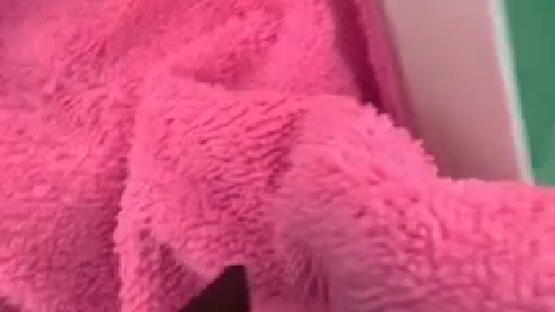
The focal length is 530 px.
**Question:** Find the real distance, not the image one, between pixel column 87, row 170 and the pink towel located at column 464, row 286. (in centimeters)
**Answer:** 8.7 cm

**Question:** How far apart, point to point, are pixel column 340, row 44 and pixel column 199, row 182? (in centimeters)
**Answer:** 5.1 cm

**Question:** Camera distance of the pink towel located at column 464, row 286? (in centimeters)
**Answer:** 7.0 cm

